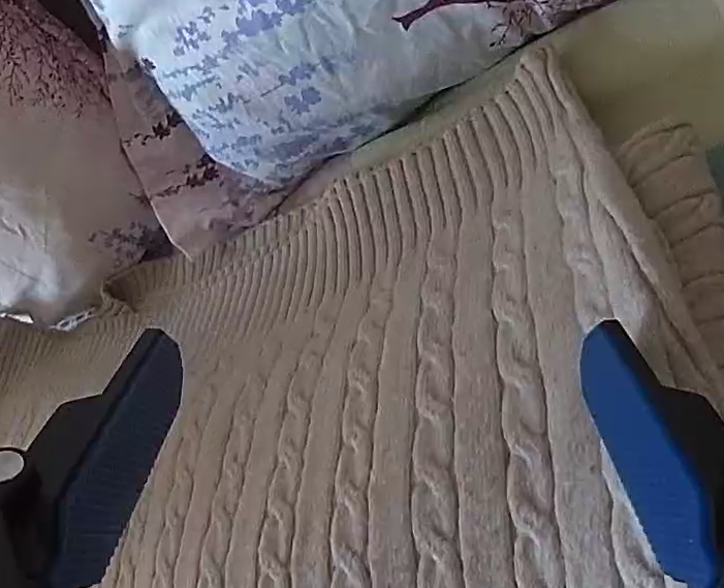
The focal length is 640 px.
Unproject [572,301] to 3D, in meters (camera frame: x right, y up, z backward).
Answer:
(0.055, -0.003, -0.163)

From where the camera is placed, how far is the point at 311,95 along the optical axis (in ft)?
0.870

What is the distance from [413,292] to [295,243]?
0.092 meters

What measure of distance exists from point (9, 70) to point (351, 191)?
0.195 m

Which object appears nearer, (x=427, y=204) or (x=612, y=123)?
(x=612, y=123)

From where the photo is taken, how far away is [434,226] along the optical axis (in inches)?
8.86

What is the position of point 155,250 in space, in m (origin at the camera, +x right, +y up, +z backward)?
(-0.128, 0.024, -0.381)

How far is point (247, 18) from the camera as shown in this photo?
235 millimetres

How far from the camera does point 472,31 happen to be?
0.750ft

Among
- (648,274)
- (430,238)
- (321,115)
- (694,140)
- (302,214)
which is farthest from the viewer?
(302,214)

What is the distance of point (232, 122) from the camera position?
0.288 m

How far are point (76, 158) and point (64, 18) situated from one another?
84 millimetres

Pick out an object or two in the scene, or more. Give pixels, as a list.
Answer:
- cream cable-knit sweater [403,475]

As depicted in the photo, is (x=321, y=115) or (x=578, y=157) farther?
(x=321, y=115)

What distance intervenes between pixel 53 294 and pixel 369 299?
9.88 inches

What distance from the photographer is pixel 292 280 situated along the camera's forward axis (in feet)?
0.902

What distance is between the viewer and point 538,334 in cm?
16.6

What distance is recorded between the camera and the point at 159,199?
1.124 ft
